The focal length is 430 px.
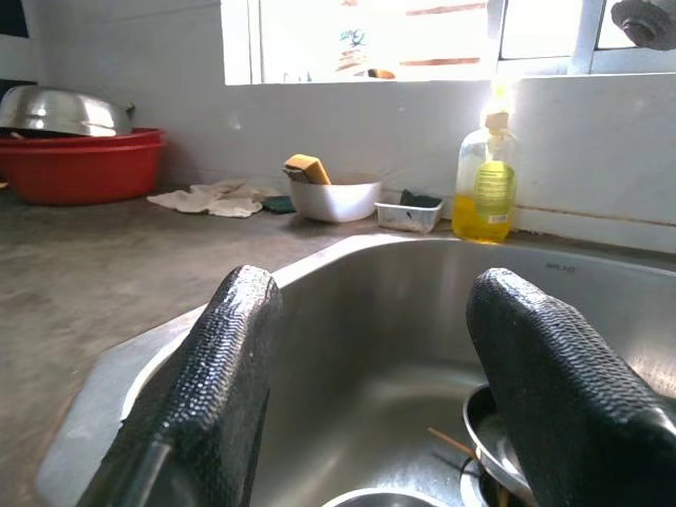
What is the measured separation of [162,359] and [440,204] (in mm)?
400

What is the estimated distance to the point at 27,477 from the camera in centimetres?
17.5

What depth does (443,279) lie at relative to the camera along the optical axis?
20.44 inches

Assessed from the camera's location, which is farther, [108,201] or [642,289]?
[108,201]

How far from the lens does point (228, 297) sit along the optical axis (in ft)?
0.262

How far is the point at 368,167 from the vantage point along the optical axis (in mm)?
638

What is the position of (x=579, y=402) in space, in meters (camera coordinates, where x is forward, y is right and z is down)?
(0.061, 0.035, 0.022)

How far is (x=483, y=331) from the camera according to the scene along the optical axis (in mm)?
96

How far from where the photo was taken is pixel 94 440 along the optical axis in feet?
0.634

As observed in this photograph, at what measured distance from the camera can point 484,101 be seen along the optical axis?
53.0cm

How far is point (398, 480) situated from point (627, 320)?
11.31 inches

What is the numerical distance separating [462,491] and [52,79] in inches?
46.55

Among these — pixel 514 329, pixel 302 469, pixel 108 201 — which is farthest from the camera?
pixel 108 201

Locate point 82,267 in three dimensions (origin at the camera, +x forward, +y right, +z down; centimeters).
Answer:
(41.5, -24.4, 1.9)

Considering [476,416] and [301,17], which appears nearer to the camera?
[476,416]

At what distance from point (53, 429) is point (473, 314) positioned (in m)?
0.205

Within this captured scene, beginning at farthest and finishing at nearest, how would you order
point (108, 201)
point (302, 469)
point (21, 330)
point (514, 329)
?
point (108, 201) → point (302, 469) → point (21, 330) → point (514, 329)

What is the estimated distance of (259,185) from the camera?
0.765 meters

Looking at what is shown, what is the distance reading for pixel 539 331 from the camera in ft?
0.240

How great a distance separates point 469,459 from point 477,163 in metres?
0.319

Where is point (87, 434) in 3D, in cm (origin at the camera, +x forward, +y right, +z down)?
(19.7, -11.4, 8.5)

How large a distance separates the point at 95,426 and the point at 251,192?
1.739 ft

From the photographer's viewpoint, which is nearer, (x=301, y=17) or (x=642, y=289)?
(x=642, y=289)
